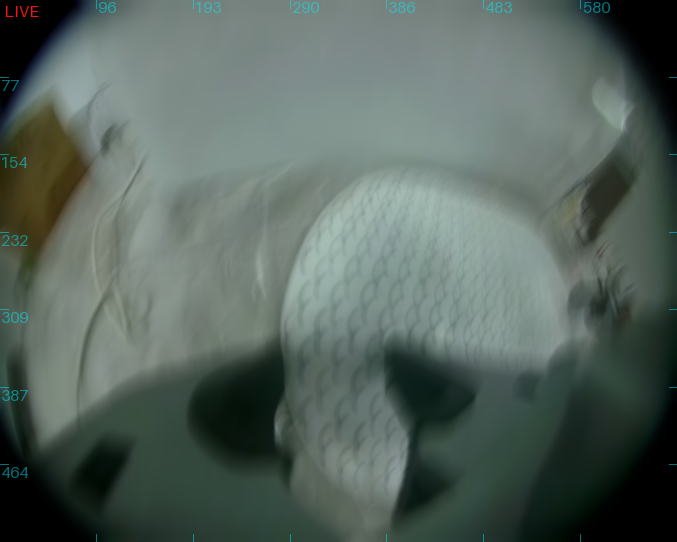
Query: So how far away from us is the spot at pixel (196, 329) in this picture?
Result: 10.0cm
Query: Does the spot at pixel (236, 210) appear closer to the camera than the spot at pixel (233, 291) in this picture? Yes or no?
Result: no
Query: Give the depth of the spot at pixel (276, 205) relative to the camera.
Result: 14.7cm
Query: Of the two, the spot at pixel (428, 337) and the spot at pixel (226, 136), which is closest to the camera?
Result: the spot at pixel (428, 337)
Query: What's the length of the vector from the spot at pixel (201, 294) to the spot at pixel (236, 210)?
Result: 8.8cm
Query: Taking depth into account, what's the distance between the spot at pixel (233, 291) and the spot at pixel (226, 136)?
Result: 18.2cm
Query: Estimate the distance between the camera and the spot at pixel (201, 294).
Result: 11.1cm
